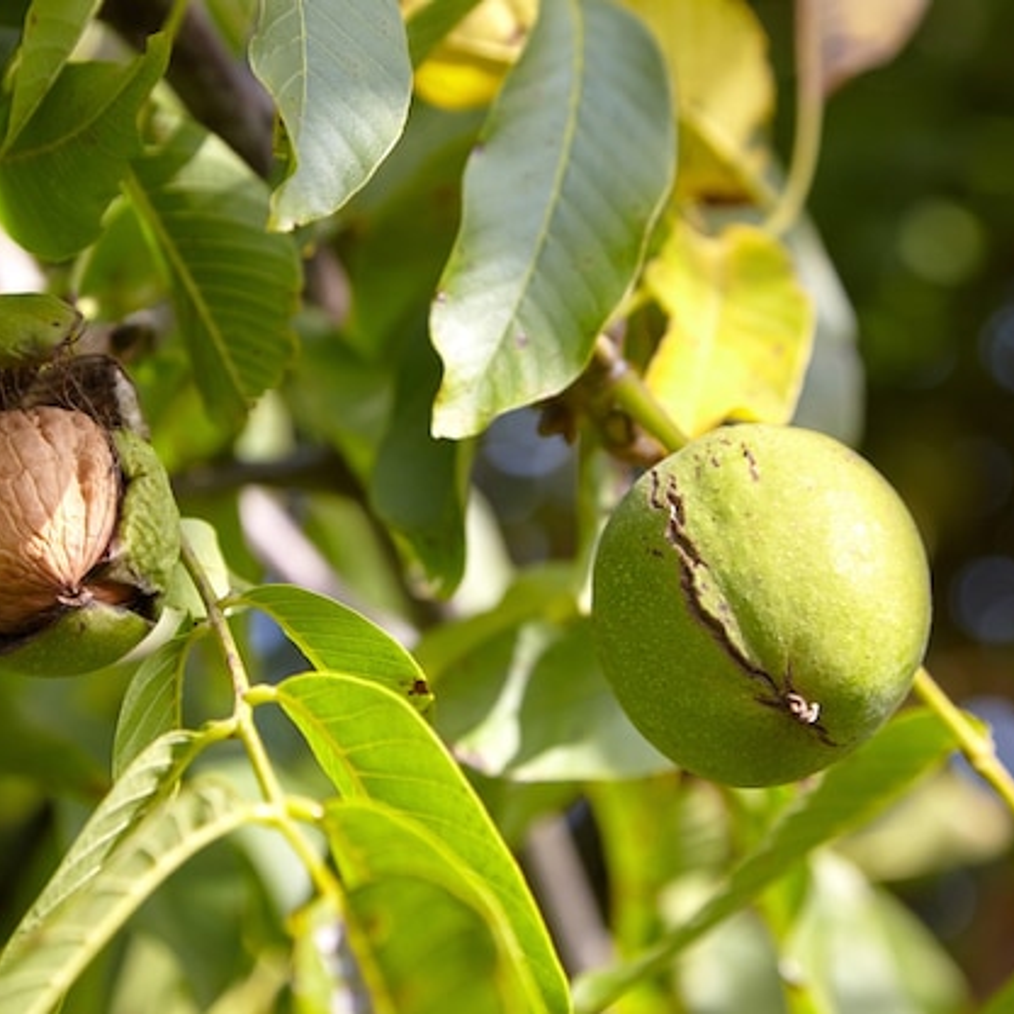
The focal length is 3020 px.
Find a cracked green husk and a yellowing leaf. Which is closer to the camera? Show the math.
Cracked green husk: pixel (759, 604), depth ≈ 43.0 cm
Yellowing leaf: pixel (728, 329), depth ≈ 53.0 cm
Compare the depths: 43.0 < 53.0
Closer to the camera: cracked green husk
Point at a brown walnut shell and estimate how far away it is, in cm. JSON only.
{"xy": [20, 516], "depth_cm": 42.2}
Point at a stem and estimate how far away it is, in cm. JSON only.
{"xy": [251, 735], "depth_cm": 40.5}
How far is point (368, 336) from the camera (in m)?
0.613
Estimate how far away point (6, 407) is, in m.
0.442
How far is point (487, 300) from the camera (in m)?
0.462
